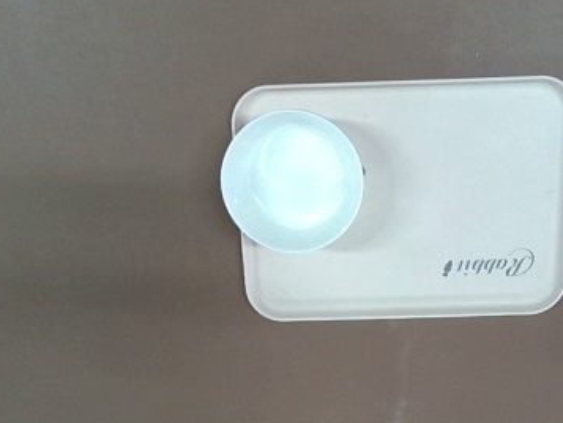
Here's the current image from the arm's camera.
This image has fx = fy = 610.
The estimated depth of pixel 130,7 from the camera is 56.2 cm.
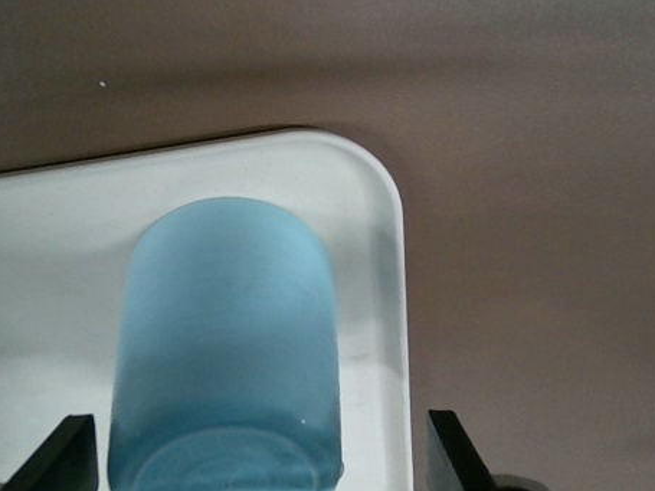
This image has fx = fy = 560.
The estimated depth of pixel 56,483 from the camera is 12.6 cm.
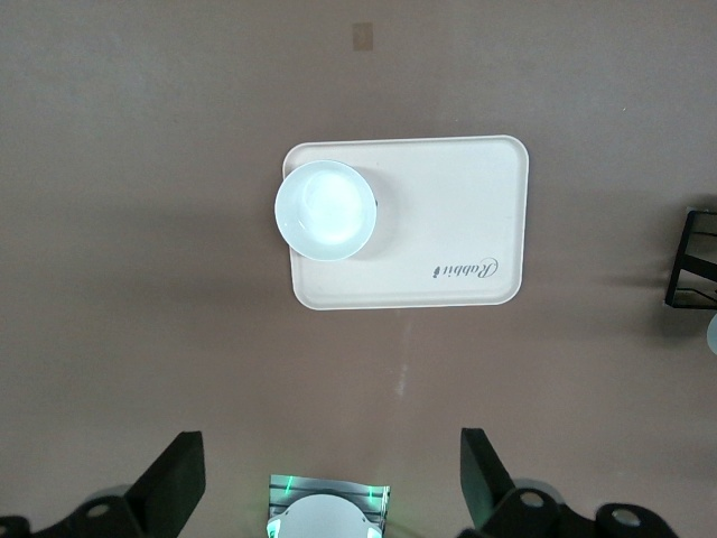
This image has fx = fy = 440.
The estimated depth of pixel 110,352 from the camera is 63.1 cm.
